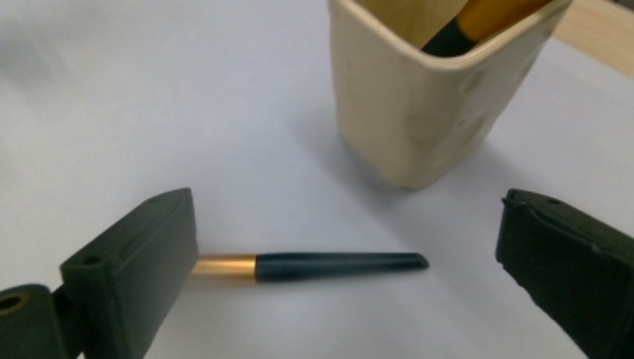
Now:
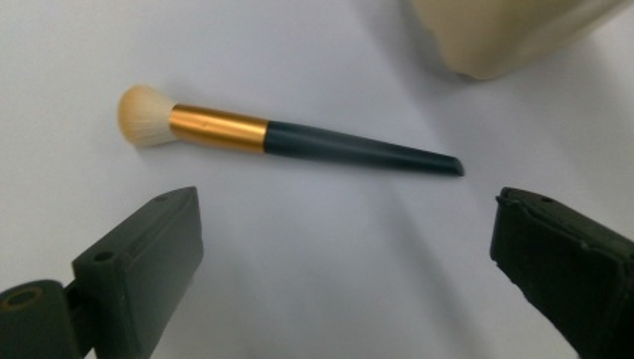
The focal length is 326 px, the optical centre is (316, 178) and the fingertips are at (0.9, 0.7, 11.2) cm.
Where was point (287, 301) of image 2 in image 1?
out of view
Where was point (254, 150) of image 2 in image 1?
[248, 282]
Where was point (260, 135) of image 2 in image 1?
[251, 268]
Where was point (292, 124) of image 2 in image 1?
[276, 253]
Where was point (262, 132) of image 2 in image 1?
[252, 265]
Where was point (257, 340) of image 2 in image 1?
out of view
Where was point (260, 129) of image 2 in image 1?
[251, 263]
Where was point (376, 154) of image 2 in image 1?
[350, 264]
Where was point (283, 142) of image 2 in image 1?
[271, 270]
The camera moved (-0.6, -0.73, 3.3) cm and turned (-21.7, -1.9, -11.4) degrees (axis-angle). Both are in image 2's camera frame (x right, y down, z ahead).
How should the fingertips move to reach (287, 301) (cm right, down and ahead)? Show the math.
In image 1: out of view, so can't triangulate
Depth ≈ 16.1 cm
Right of the camera = (x - centre x) * depth / focal length = (287 - 316) * 16.1 / 326 = -1.4 cm
Down from the camera = (y - centre y) * depth / focal length = (301 - 178) * 16.1 / 326 = 6.1 cm
From the fingertips = (right, down, depth) - fingertips = (-1.4, 6.1, 16.1) - (0.9, 0.7, 11.2) = (-2.3, 5.4, 4.9) cm
Would closing now pinch that exact spot? no
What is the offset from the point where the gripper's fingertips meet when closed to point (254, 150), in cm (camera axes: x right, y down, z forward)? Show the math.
In image 1: (248, 282)
Lens distortion: small
Corrected for the turn = (248, 282) rotated by (21.7, 1.9, 11.4) degrees = (255, 142)
Shift in y = 142 - 150 = -8 px, too small to triangulate
Depth ≈ 15.9 cm
Right of the camera = (x - centre x) * depth / focal length = (254 - 316) * 15.9 / 326 = -3.0 cm
Down from the camera = (y - centre y) * depth / focal length = (150 - 178) * 15.9 / 326 = -1.4 cm
From the fingertips = (right, down, depth) - fingertips = (-3.0, -1.4, 15.9) - (0.9, 0.7, 11.2) = (-3.9, -2.1, 4.7) cm
Would closing now pinch that exact spot? no
